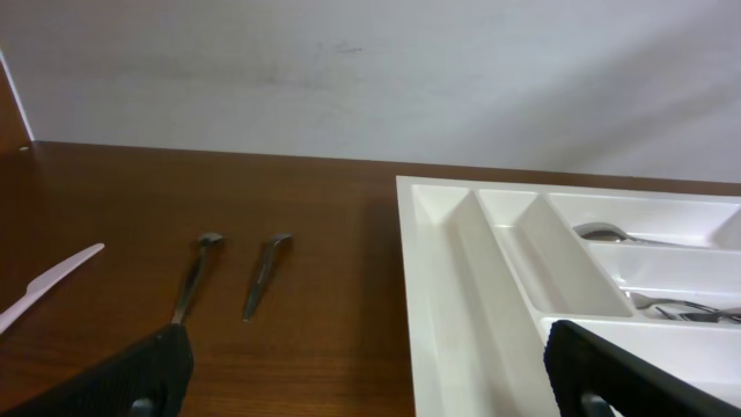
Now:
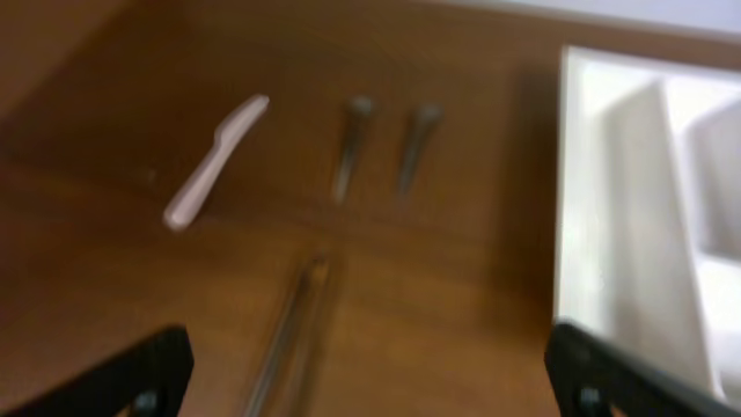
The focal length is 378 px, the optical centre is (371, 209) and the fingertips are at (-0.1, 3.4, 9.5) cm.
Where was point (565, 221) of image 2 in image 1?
[411, 313]
